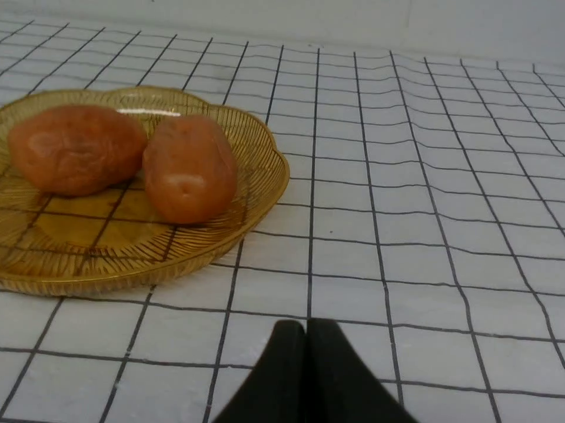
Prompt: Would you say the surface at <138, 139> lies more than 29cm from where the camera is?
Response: yes

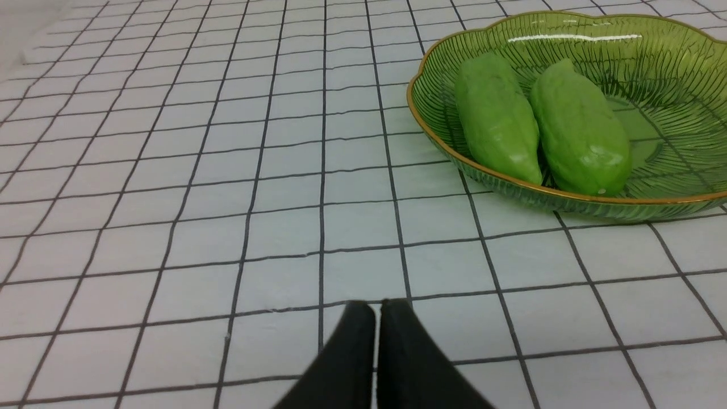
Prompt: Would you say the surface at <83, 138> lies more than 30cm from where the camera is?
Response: yes

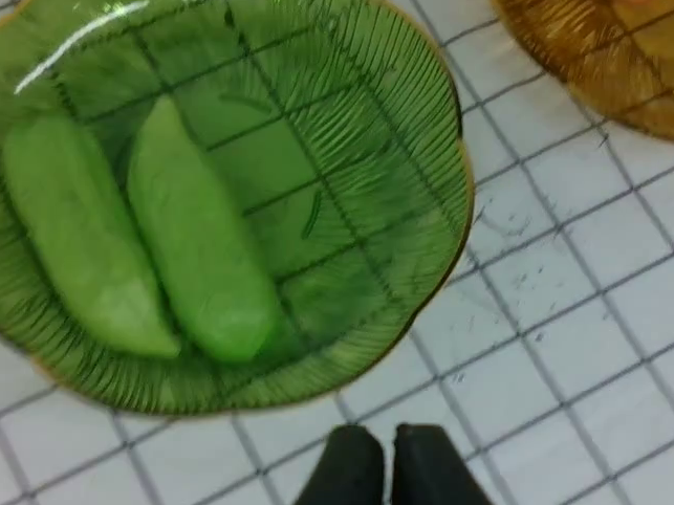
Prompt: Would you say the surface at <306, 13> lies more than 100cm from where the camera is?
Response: no

